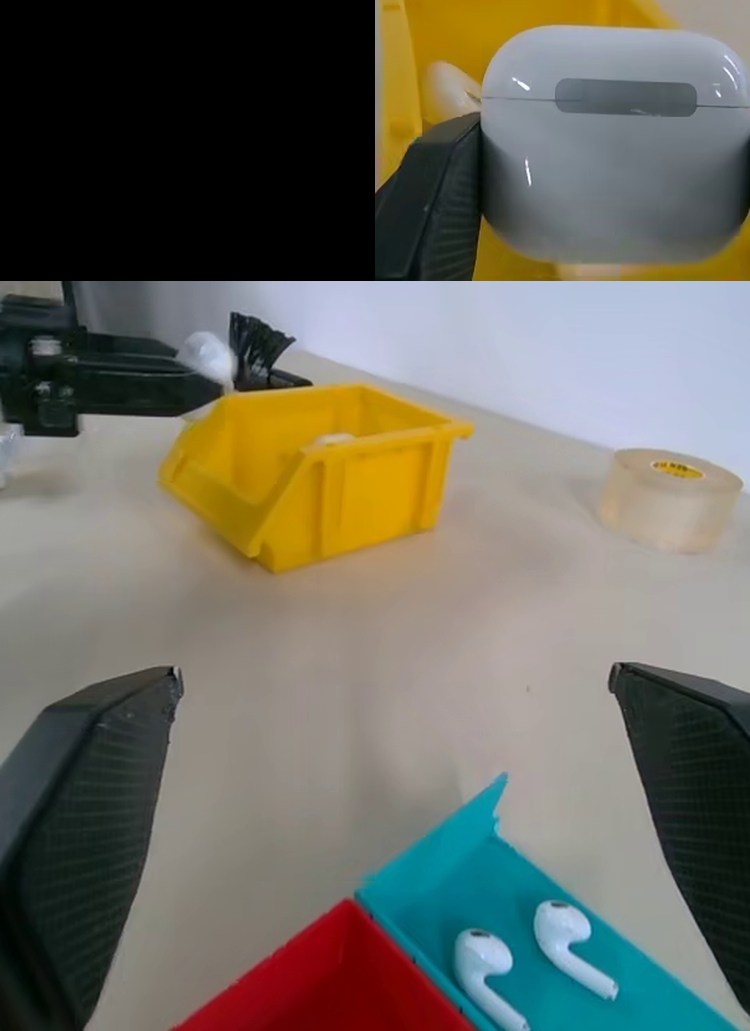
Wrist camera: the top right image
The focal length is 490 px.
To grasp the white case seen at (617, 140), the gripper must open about 4.9 centimeters.
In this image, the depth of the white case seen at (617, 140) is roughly 8.7 centimeters.
